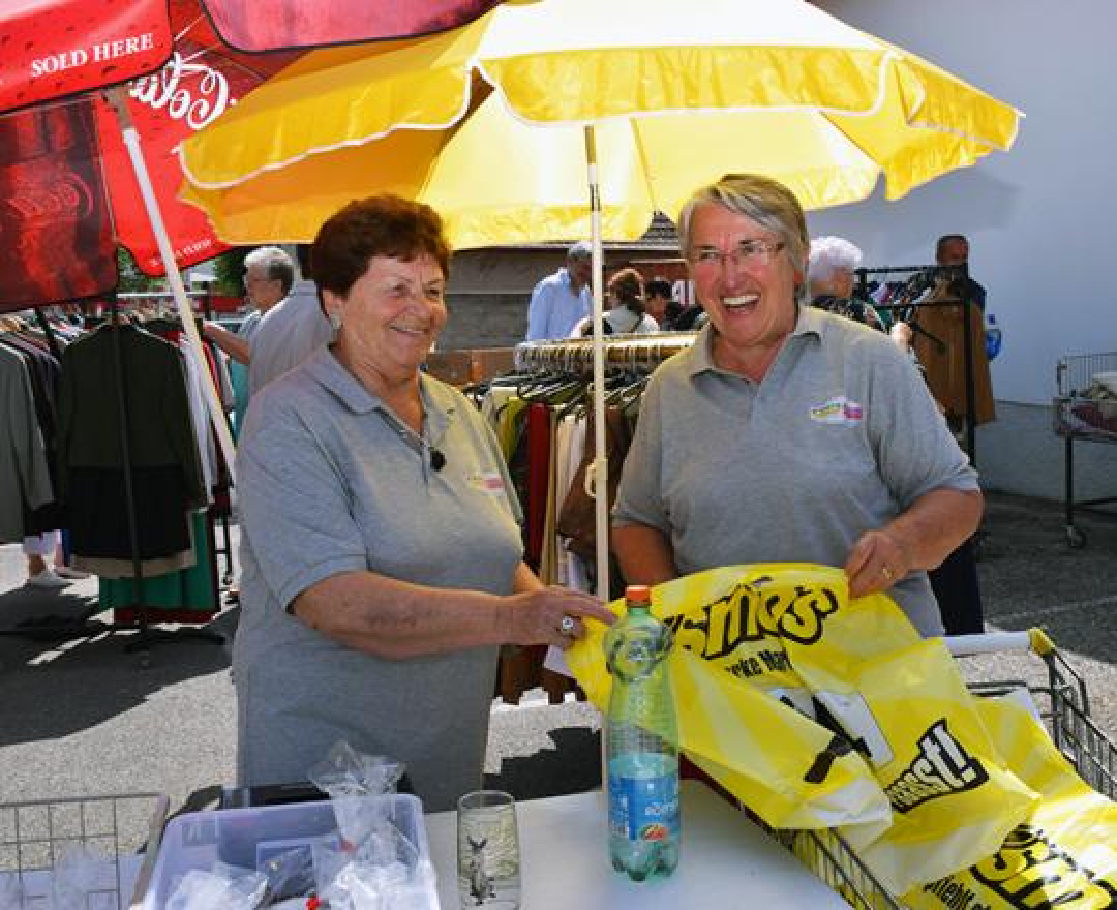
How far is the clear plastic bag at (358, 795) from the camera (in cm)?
172.0
